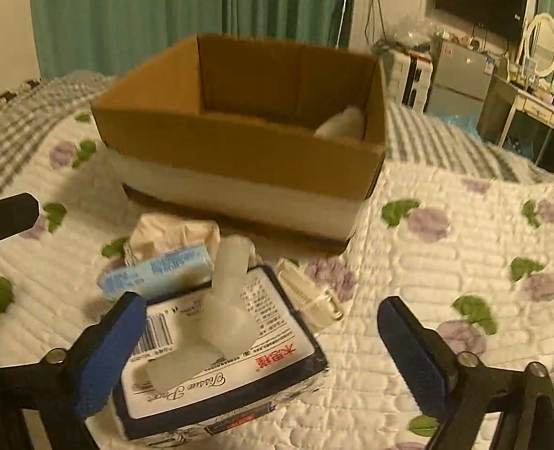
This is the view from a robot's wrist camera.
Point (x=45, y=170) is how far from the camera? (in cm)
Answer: Approximately 26.7 centimeters
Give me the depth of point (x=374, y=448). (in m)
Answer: Approximately 0.129 meters
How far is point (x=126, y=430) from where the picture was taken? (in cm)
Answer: Approximately 10.0 centimeters
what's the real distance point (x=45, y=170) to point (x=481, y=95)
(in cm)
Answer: Approximately 199.0 centimeters
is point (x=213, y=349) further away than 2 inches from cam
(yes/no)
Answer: Yes
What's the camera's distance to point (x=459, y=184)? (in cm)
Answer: Approximately 28.6 centimeters
